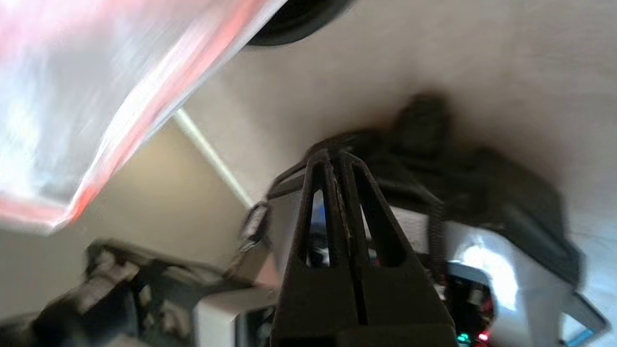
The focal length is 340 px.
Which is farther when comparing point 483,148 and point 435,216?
point 483,148

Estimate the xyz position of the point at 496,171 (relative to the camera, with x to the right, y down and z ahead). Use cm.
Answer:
(27.5, -0.2, 49.3)

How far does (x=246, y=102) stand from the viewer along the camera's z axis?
74.6 cm

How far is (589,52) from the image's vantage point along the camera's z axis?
395mm

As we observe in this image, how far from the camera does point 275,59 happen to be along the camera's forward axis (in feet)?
2.04

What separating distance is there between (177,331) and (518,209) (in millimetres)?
443

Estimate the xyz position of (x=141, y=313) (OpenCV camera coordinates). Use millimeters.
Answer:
(-229, 192, 461)

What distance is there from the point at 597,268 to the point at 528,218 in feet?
1.49

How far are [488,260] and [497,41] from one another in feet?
0.91

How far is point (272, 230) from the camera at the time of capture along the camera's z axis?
1.578 feet

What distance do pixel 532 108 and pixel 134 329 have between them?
637 mm

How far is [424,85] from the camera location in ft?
1.71

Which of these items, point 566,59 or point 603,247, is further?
point 603,247

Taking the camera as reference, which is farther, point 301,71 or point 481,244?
point 301,71

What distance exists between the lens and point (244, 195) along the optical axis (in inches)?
43.58

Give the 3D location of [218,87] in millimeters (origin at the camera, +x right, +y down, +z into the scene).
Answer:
(-200, -191, 757)

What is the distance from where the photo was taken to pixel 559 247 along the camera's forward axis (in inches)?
16.49

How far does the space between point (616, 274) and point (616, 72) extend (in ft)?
1.62

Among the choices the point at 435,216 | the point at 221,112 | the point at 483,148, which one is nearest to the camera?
the point at 435,216

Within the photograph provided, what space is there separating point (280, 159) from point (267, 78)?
0.776ft

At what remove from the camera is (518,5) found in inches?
15.57

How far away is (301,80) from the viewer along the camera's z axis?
62.7 cm

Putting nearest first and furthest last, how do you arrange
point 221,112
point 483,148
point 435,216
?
point 435,216, point 483,148, point 221,112
